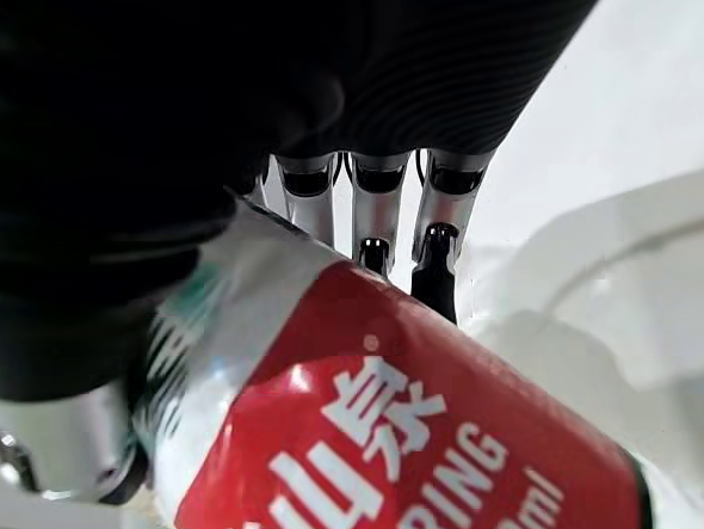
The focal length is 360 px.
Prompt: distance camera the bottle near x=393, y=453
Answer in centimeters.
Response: 5.8 centimeters

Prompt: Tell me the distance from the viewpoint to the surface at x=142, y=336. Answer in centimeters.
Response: 6.4 centimeters

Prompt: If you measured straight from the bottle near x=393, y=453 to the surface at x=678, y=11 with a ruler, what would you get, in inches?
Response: 7.3 inches

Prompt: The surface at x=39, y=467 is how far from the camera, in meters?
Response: 0.066 meters

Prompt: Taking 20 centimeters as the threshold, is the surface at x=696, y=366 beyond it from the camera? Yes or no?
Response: No

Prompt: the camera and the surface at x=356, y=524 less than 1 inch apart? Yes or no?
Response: No

